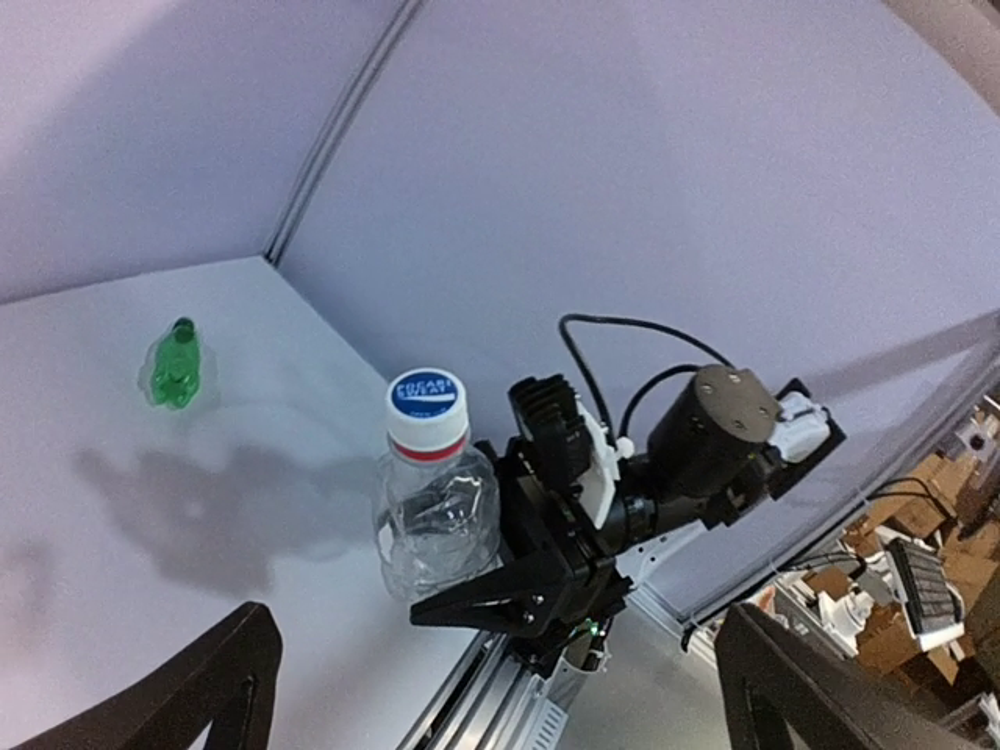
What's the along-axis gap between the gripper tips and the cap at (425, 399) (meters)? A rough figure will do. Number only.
0.10
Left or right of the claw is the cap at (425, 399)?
left
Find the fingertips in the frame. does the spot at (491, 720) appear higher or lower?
lower
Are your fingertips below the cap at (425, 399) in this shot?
yes
